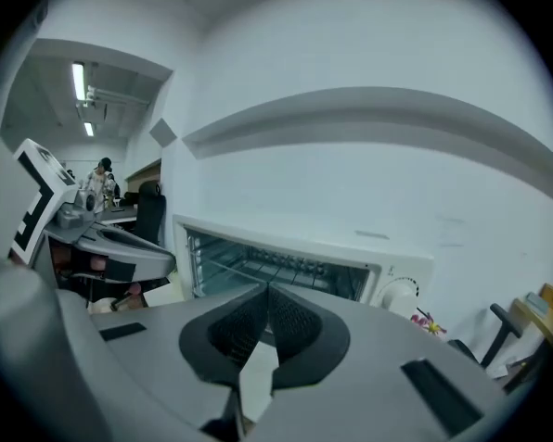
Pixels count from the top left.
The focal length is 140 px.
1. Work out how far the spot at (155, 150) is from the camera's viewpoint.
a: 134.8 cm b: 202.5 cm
a
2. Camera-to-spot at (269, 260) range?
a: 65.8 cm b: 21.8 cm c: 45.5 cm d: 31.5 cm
c
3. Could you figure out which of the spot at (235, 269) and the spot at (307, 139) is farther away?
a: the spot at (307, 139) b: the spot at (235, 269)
a
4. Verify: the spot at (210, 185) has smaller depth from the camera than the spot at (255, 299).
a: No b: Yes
a
